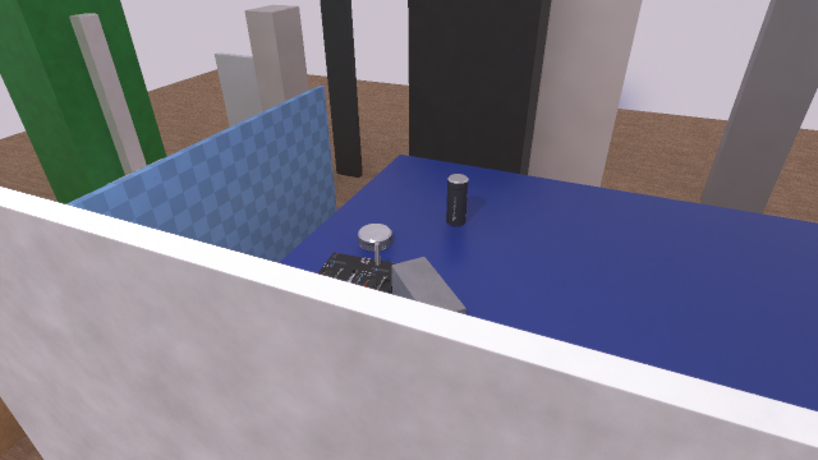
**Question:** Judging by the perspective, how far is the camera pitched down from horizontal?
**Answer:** 32 deg

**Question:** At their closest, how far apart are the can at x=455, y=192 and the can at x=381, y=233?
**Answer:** 16.3 cm

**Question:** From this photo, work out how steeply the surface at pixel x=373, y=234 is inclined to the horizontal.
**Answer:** 2 deg

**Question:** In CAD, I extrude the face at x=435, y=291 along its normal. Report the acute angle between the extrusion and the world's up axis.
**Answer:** 0 deg

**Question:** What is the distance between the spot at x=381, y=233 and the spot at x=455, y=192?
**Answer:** 21.5 cm

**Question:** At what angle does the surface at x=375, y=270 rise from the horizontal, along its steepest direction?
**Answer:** 1 deg

